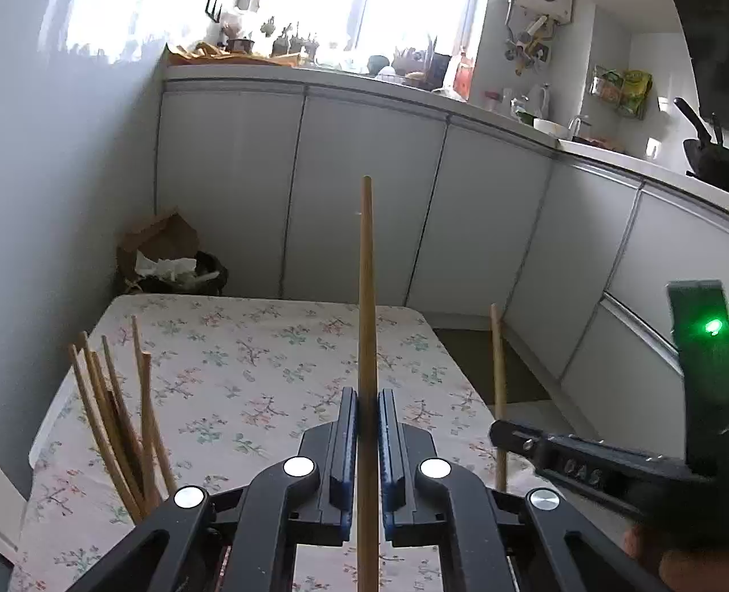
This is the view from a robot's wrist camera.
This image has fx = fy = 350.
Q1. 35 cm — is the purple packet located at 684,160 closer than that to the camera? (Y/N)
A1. Not in view

Q2. i need the depth for the point at 598,205
(in cm) Leave out the unit.
A2. 81

Q3. depth from camera for the point at 311,267
(in cm) Leave out the unit.
A3. 104

Q4. I want the one farther from the camera, the point at 256,503 or the floral tablecloth located at 256,363.
A4. floral tablecloth located at 256,363

